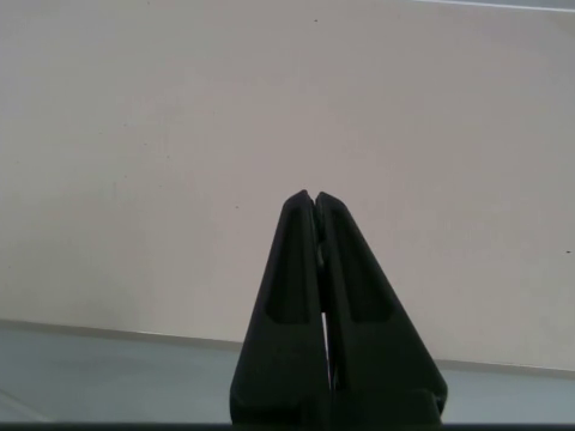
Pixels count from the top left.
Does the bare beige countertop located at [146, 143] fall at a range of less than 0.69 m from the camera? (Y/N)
Y
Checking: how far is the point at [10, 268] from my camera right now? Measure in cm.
It's 27.6 cm away.
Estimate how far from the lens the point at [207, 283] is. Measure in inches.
Around 11.0 in.
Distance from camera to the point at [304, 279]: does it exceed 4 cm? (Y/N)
Y
